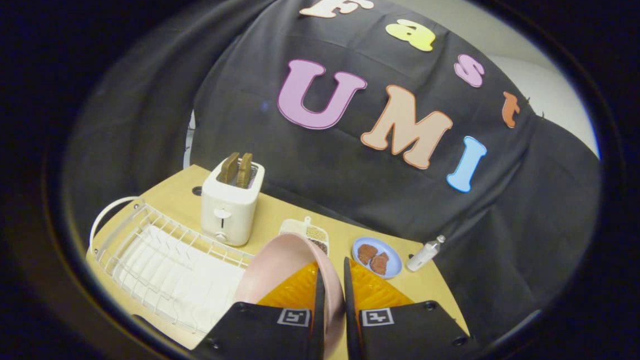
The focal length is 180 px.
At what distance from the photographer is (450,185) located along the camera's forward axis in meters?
0.715

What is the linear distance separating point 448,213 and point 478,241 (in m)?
0.356

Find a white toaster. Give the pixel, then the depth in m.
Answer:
(231, 206), 0.340 m

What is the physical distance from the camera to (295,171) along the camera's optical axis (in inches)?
30.70

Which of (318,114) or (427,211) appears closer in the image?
(318,114)

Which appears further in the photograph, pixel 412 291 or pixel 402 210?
pixel 402 210

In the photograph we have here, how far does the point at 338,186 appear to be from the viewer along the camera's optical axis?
787 mm

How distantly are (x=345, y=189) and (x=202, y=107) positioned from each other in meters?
0.822

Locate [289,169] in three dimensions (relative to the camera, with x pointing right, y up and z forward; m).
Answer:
(-0.134, 0.050, 0.779)

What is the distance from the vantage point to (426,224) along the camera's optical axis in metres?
0.781

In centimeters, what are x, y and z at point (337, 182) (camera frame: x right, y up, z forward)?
(7.5, -1.1, 78.0)

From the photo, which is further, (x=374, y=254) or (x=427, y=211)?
(x=427, y=211)

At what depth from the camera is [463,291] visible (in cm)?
60.9

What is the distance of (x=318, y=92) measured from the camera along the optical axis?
652 millimetres

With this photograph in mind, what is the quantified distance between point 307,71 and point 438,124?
609mm

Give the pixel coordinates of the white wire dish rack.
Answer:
(162, 261)

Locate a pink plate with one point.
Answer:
(281, 266)

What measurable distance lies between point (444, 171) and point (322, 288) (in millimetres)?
850

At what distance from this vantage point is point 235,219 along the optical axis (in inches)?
13.99

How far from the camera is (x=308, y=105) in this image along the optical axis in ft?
2.221

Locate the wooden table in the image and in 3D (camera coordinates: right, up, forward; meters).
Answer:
(278,214), at (-0.143, -0.133, 0.602)
